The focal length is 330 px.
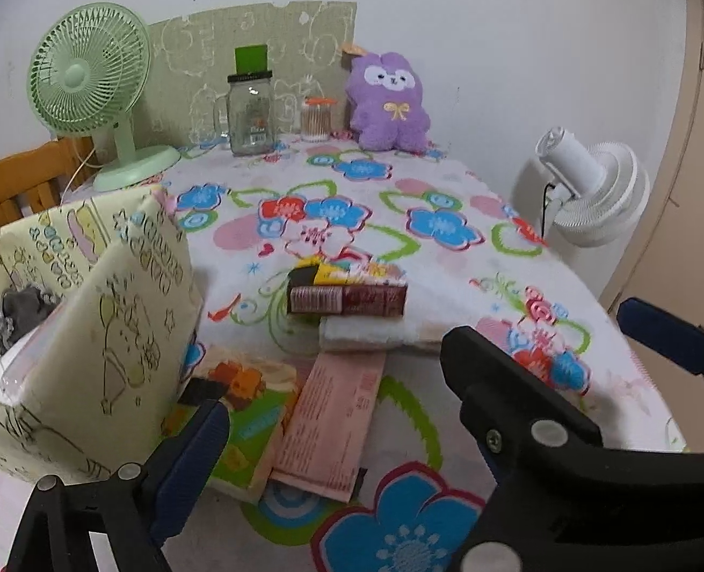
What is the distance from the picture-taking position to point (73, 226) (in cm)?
16.0

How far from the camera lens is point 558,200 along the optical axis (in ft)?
2.055

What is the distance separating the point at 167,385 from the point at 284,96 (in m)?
0.598

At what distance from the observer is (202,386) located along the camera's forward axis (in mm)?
152

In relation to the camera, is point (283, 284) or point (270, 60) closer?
point (283, 284)

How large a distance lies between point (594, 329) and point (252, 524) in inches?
11.29

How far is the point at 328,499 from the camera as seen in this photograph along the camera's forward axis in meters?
0.132

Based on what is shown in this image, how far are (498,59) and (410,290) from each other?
2.168ft

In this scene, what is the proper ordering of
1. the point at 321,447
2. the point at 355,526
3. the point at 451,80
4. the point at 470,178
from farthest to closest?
the point at 451,80 > the point at 470,178 > the point at 321,447 > the point at 355,526

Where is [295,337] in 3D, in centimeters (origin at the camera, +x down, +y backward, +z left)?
(3.3, -21.1, 3.7)

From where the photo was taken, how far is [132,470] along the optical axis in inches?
2.42

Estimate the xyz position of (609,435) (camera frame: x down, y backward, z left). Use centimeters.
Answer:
(9.4, -15.1, -17.0)

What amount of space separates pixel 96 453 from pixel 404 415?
15.2cm

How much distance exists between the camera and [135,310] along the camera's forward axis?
128 mm

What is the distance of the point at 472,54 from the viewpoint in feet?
1.800

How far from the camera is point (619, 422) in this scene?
0.515ft

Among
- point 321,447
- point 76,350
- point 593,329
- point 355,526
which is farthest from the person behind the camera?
point 593,329

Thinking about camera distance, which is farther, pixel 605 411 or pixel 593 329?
pixel 593 329

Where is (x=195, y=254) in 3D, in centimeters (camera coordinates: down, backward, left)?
(-3.1, -28.1, 14.4)

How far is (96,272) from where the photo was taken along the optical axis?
0.102 meters

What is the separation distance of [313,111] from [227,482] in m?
0.564

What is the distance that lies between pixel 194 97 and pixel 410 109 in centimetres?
41.7

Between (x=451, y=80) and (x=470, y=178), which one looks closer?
(x=470, y=178)
